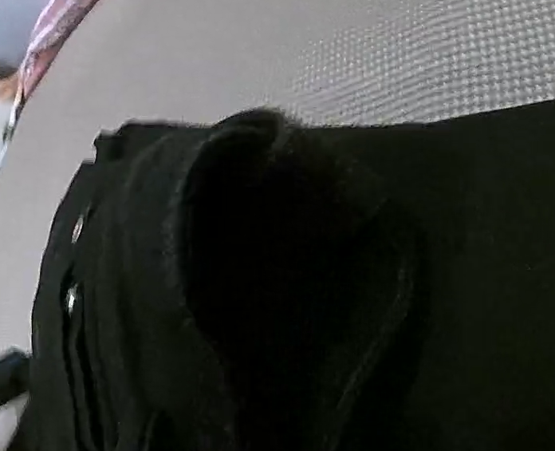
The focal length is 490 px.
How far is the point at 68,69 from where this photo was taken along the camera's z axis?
20.24 inches

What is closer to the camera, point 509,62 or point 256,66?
point 509,62

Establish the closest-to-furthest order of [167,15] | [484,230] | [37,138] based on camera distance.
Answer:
1. [484,230]
2. [167,15]
3. [37,138]

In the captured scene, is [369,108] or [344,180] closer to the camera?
[344,180]

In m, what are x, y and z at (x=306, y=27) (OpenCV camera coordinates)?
(0.013, -0.085, 0.199)

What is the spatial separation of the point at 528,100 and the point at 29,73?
74.3 cm

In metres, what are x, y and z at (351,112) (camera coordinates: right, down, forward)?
(0.025, -0.039, 0.164)

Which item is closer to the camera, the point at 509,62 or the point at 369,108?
the point at 509,62

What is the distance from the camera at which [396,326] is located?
0.112 meters

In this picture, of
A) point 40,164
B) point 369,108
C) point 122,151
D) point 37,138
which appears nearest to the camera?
point 369,108

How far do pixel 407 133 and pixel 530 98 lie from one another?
37mm

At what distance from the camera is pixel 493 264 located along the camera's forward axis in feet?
0.345

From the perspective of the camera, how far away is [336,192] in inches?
4.58

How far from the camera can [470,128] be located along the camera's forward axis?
0.396ft

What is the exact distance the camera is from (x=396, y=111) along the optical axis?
0.150 meters

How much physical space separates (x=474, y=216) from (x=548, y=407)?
0.156 ft

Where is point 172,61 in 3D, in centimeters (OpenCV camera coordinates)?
(-6.2, -10.1, 28.6)

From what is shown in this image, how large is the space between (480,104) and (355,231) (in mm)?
54

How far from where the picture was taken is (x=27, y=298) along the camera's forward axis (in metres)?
0.371

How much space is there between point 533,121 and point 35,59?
0.714m

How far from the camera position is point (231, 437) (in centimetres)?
9.5

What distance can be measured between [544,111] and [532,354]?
59mm

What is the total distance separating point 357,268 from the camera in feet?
0.384
